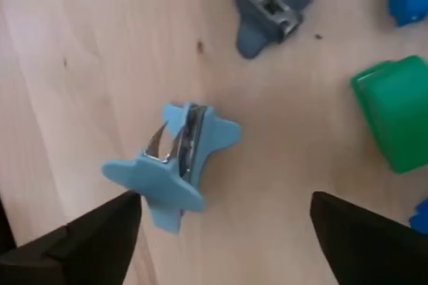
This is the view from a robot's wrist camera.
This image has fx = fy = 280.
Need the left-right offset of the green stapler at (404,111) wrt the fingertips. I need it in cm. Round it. right by 5
